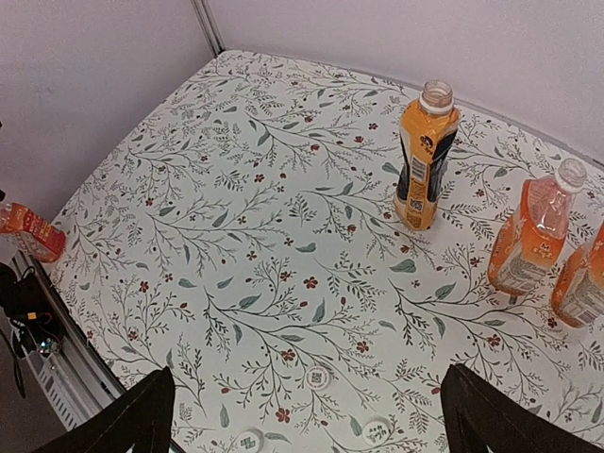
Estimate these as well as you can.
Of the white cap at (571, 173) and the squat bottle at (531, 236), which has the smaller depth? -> the white cap
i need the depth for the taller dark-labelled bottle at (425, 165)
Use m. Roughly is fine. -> 0.29 m
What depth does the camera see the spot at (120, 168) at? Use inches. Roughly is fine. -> 24 in
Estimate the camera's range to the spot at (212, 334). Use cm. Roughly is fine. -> 39 cm
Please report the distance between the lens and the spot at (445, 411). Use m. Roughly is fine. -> 0.09 m
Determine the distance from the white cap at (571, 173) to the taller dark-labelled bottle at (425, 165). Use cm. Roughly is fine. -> 14 cm
